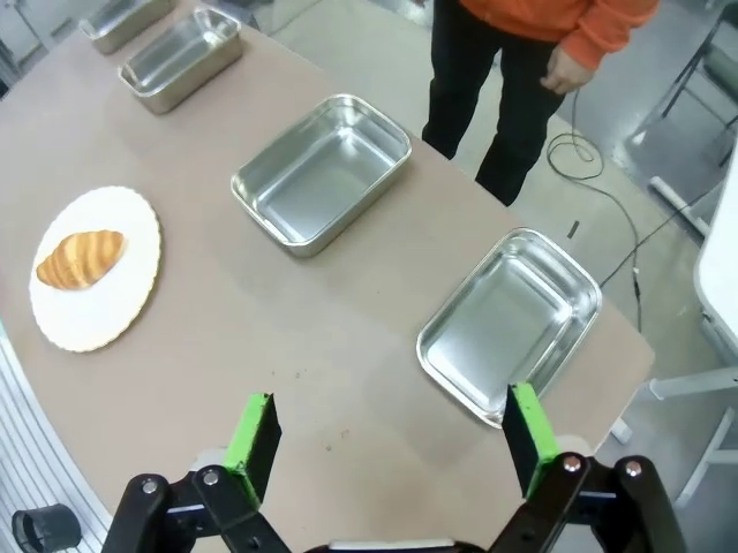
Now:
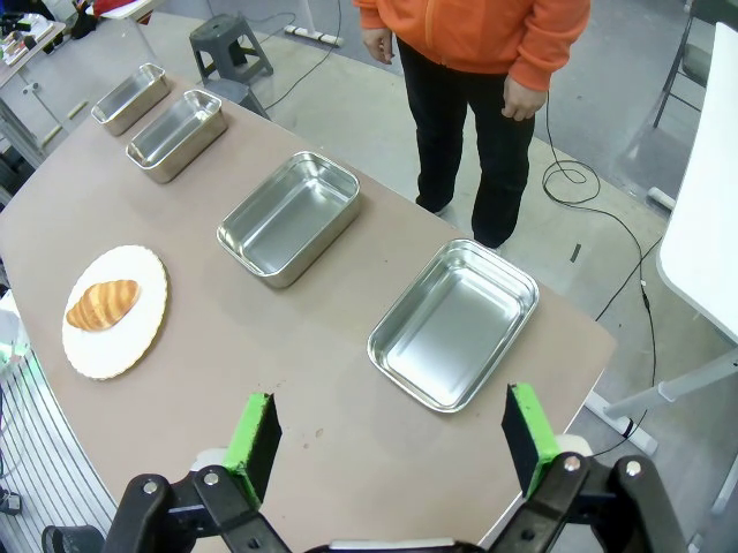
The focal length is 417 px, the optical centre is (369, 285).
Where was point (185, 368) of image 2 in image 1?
[181, 345]
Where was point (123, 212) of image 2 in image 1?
[109, 145]
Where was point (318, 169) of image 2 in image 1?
[355, 117]
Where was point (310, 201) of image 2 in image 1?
[340, 153]
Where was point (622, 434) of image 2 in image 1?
hidden
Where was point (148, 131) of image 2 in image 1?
[146, 52]
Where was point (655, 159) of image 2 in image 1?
[660, 148]
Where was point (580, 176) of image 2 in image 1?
[585, 153]
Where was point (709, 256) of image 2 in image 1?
out of view
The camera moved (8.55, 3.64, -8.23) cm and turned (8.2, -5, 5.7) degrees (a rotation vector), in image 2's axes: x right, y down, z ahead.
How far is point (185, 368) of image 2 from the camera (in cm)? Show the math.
In image 1: (181, 345)
Lens distortion: too large to triangulate
Depth by eye ≈ 51.6 cm
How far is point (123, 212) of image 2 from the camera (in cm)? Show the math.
In image 1: (109, 145)
Lens distortion: too large to triangulate
Depth by eye ≈ 65.8 cm
